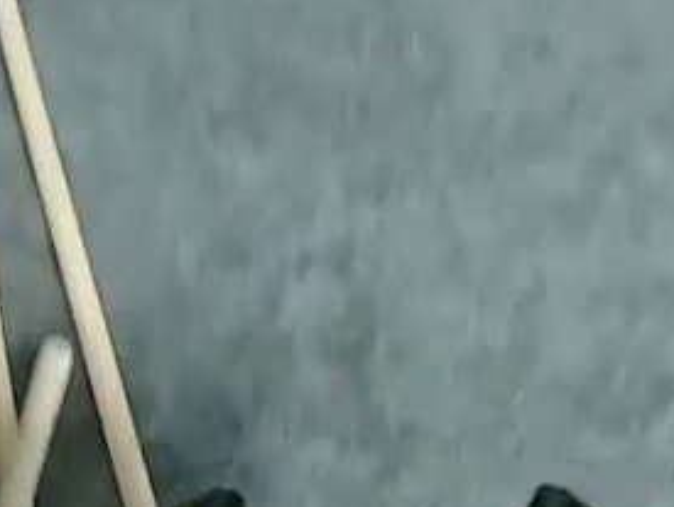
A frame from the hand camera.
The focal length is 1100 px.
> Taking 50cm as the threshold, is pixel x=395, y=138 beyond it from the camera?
Nope
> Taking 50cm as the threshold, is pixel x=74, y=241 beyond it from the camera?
Nope
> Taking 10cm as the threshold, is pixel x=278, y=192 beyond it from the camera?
Yep
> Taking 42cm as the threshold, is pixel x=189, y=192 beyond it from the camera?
Nope
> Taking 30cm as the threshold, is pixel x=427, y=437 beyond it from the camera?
Nope
